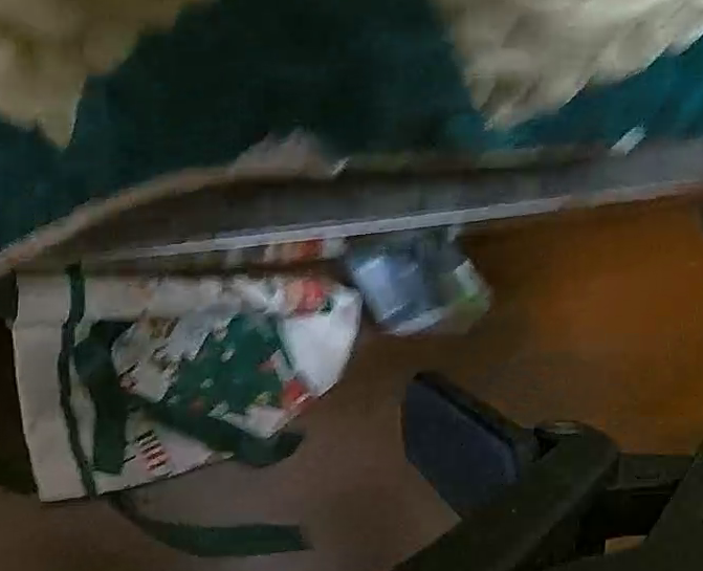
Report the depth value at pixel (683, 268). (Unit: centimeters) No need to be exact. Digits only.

55

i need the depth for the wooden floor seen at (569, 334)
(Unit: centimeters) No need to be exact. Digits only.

50

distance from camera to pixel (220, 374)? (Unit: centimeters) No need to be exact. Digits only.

41

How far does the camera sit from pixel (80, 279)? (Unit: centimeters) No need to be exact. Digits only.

32

